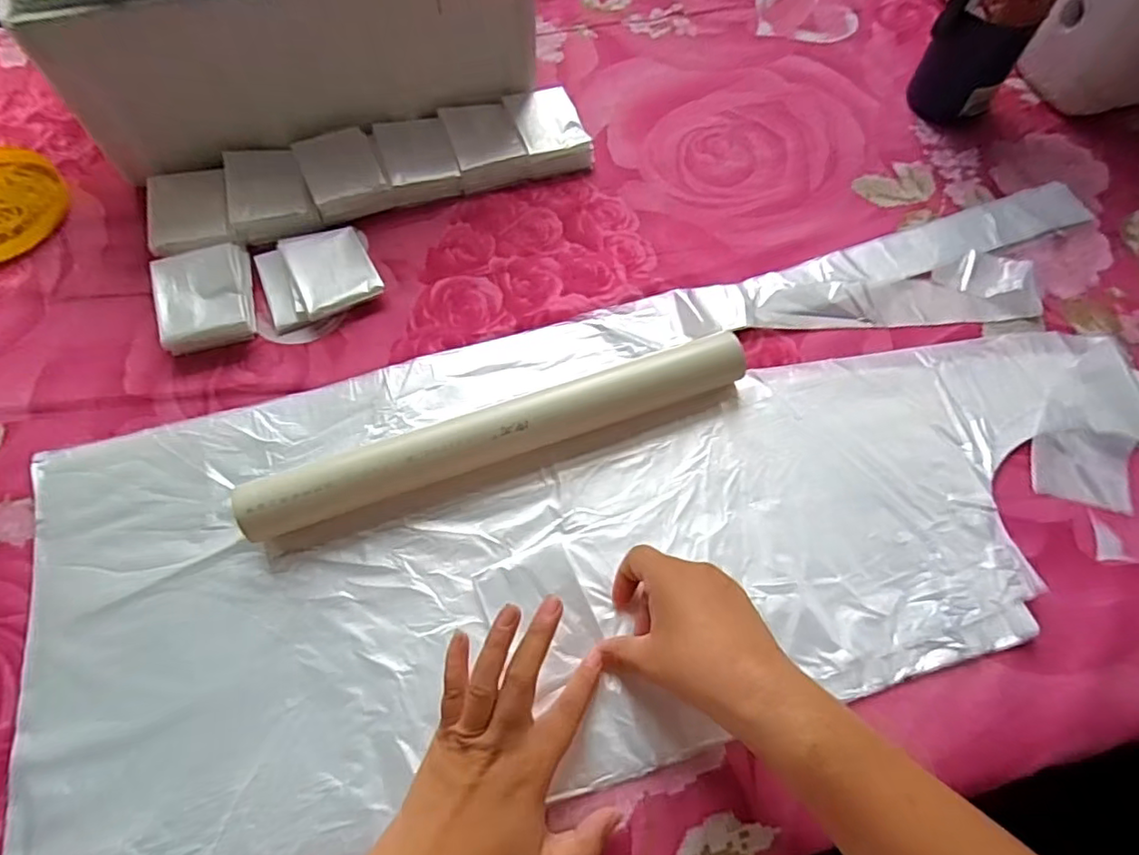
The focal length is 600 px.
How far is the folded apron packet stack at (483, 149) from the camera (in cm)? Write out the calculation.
Edge pixels: (472, 105), (500, 187)
True size ≈ 8.2 cm
Size in pixels = √((500 - 472)² + (187 - 105)²) = 87 px
Depth = focal length · true size / size in pixels = 600 · 8.2 / 87 = 56.6 cm
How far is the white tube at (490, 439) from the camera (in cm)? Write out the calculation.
Edge pixels: (235, 519), (744, 348)
True size ≈ 37.6 cm
Size in pixels = √((744 - 235)² + (519 - 348)²) = 537 px
Depth = focal length · true size / size in pixels = 600 · 37.6 / 537 = 42.0 cm
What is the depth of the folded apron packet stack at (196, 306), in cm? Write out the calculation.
Edge pixels: (154, 308), (253, 292)
True size ≈ 8.1 cm
Size in pixels = √((253 - 154)² + (308 - 292)²) = 100 px
Depth = focal length · true size / size in pixels = 600 · 8.1 / 100 = 48.6 cm
